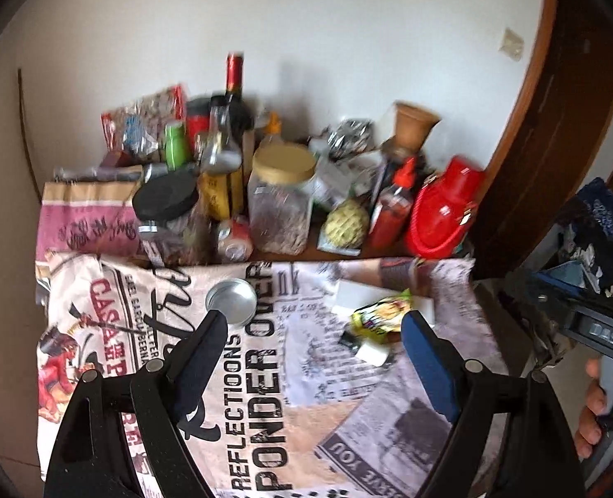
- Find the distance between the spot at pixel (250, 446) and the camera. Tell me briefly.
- It's 0.217 metres away.
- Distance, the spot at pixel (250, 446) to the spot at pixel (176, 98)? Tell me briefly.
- 0.619 metres or so.
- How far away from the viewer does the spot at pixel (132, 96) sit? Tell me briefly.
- Looks like 0.389 metres.
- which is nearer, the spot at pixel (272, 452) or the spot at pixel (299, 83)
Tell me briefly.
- The spot at pixel (272, 452) is closer.
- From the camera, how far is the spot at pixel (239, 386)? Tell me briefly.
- Depth: 0.264 metres.
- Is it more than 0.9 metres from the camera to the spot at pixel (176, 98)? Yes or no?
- No
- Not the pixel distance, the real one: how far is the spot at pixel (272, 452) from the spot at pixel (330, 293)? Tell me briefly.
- Close to 0.236 metres.
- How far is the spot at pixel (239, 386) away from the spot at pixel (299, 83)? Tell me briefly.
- Close to 0.552 metres.
